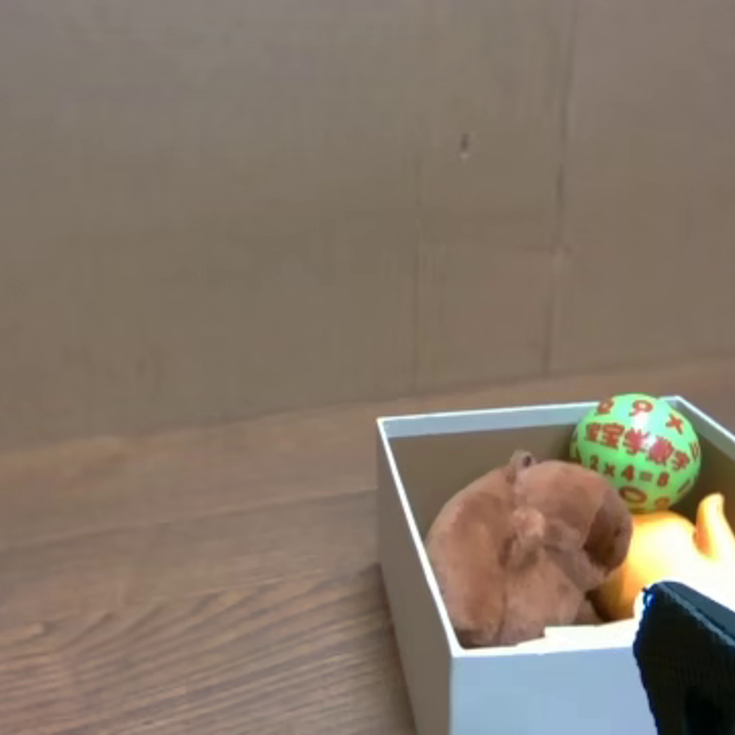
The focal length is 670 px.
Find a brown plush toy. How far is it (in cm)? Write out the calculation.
Position in the image: (527, 540)
Edge pixels: (509, 462), (552, 624)
Size in pixels = √((552 − 509)² + (624 − 462)²) = 168 px
True size ≈ 8.1 cm
Depth = focal length × true size ÷ size in pixels = 670 × 8.1 ÷ 168 = 32.3 cm
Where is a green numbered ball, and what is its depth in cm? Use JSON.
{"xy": [635, 437], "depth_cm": 34.3}
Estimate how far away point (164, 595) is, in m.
0.407
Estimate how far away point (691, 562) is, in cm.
31.6
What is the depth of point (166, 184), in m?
0.556
